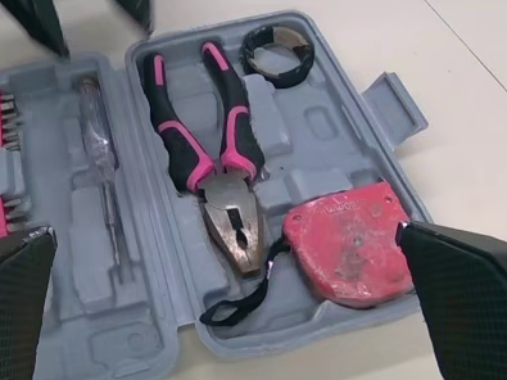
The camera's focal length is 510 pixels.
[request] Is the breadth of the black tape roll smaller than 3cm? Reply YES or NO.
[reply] NO
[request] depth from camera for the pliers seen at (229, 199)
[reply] 24.9cm
